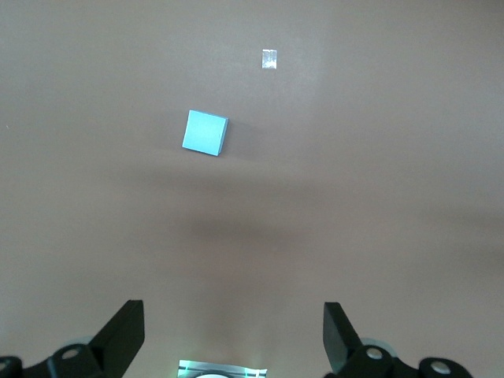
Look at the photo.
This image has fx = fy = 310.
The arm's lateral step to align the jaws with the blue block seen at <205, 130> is 69 mm to the left.
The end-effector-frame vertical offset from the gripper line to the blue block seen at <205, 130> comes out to 133 mm up.
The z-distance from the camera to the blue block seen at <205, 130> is 495 mm.
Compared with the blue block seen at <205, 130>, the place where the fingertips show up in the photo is lower.
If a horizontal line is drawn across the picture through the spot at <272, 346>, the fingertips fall above it.
